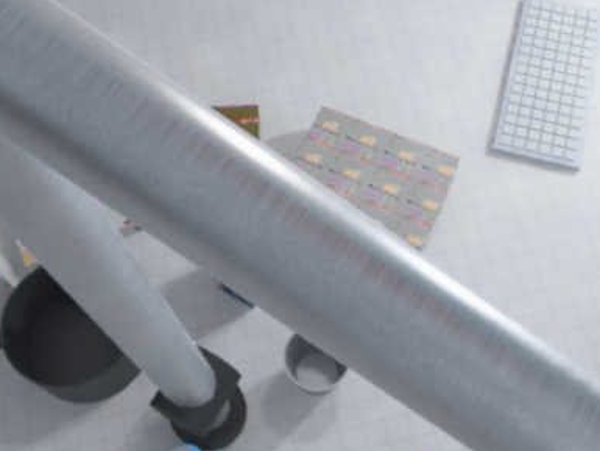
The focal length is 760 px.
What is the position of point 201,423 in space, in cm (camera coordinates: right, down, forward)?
(-10.7, 21.5, 82.7)

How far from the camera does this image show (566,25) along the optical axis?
1.217m

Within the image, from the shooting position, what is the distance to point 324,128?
1.097 meters

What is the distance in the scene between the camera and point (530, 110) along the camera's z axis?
1.150m

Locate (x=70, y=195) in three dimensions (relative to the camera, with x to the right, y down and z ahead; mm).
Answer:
(-138, -18, 464)

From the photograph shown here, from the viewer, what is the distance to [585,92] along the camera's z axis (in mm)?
1162

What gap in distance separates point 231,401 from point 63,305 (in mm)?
277

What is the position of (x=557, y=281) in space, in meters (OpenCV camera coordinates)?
(0.356, 0.078, 1.050)

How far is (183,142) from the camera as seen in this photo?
0.287 meters

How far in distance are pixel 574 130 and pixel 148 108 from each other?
3.184ft

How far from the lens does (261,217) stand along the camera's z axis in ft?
0.939

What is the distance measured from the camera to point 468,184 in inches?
43.96

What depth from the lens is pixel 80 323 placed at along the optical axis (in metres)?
1.030

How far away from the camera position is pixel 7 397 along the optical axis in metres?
0.993
